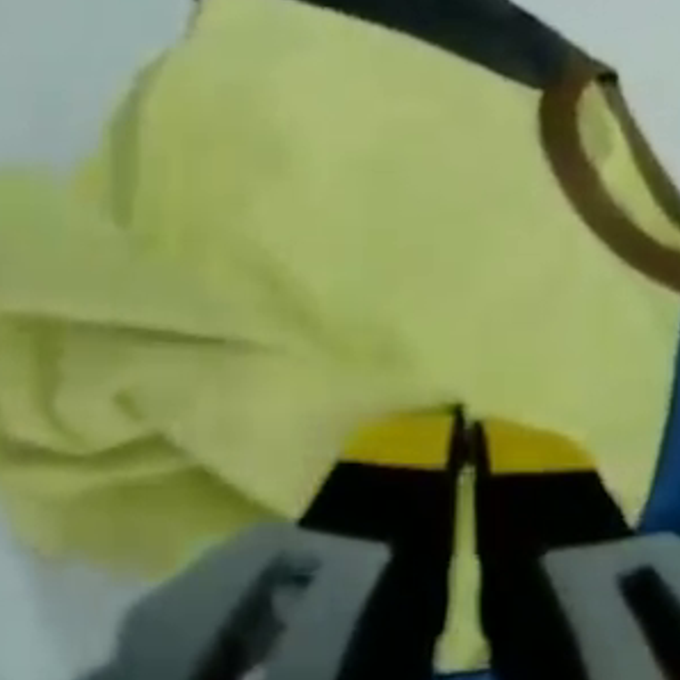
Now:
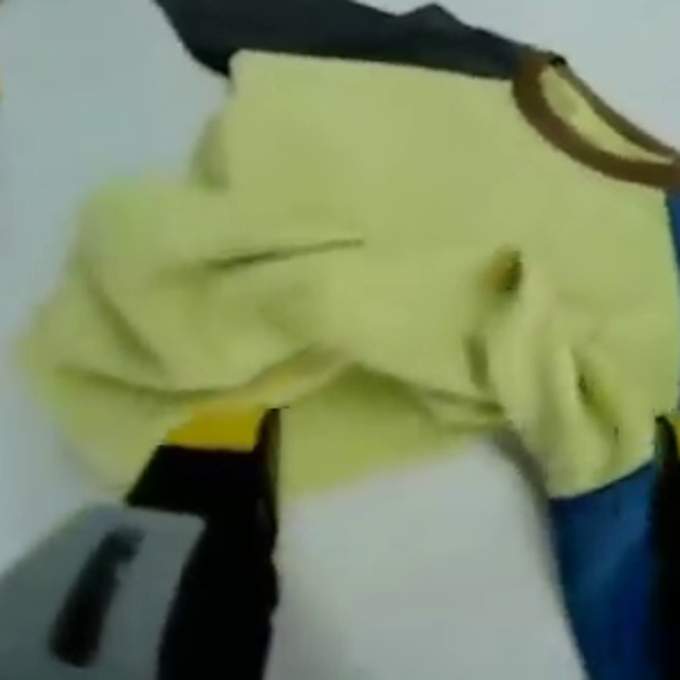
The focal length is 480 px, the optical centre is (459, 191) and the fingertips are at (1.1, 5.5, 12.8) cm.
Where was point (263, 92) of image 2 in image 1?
[229, 43]
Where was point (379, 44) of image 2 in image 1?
[396, 5]
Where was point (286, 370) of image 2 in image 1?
[152, 453]
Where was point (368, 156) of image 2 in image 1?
[326, 161]
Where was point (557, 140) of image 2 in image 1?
[575, 192]
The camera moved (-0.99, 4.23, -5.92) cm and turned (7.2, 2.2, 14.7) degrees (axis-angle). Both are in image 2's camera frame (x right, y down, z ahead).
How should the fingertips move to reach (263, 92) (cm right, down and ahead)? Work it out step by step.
Match in image 1: (229, 43)
Lens distortion: noticeable, but triangulation still works here
With the camera's turn undone = (229, 43) rotated by (-7.2, -2.2, -14.7) degrees = (189, 169)
Shift in y = 169 - 92 = 77 px
Pixels from centre = 169 - 191 = -22 px
Depth = (focal length × move down - pixels from centre × move ahead) / shift = (480 × 4.23 - (-22) × (-5.92)) / 77 = (2030.4 - 130.24) / 77 = 1900.16 / 77 = 24.7 cm
Right of the camera ≈ -10.9 cm
Down from the camera ≈ -5.5 cm
From the fingertips = (right, down, depth) - fingertips = (-10.9, -5.5, 24.7) - (1.1, 5.5, 12.8) = (-12.0, -11.0, 11.9) cm
If I closed now, would that point be between the fingertips? no
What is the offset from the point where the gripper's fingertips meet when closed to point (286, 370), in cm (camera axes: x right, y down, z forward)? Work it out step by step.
Match in image 1: (152, 453)
Lens distortion: too large to triangulate
Estimated depth ≈ 14.8 cm
Right of the camera ≈ -5.9 cm
Down from the camera ≈ 6.1 cm
From the fingertips = (right, down, depth) - fingertips = (-5.9, 6.1, 14.8) - (1.1, 5.5, 12.8) = (-7.0, 0.6, 2.0) cm
If I closed now, would that point be between the fingertips? no
